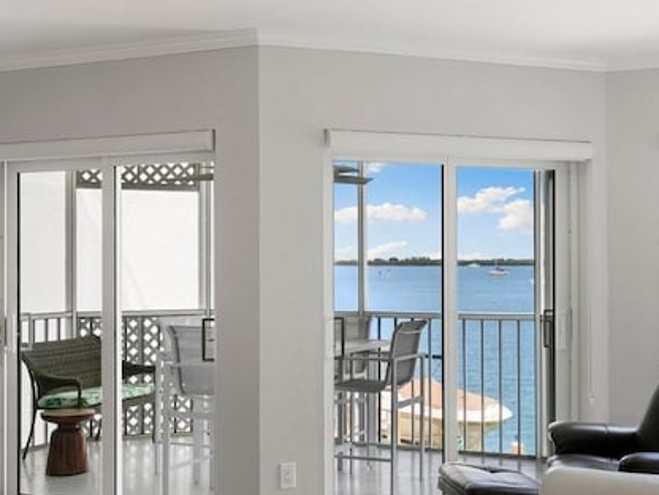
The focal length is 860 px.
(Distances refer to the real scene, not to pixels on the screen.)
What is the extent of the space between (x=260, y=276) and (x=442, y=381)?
1.22m

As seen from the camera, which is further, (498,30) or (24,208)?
(24,208)

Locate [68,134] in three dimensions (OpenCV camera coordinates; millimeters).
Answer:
(-1434, -624, 4802)

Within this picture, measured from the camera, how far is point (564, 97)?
15.6 ft

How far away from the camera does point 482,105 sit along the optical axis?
466 cm

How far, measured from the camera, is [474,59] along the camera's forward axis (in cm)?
464

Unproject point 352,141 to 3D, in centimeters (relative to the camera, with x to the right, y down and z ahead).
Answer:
(12, -54, 444)

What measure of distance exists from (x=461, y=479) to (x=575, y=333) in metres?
1.59

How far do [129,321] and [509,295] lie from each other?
2153 millimetres

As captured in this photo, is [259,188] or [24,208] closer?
[259,188]

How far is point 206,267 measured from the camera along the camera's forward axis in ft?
15.0

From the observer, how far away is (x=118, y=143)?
15.3ft

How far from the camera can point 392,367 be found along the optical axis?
4.74 m

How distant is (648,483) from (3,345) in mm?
3769

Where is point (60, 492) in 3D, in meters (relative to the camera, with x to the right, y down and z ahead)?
(-1.54, 1.41, 4.99)

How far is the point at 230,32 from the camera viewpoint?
4.34 metres

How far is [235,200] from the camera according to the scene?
439cm

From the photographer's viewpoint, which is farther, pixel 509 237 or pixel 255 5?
pixel 509 237

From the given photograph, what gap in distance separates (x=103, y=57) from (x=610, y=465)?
130 inches

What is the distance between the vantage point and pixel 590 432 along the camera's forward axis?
162 inches

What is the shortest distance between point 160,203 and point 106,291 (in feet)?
1.90
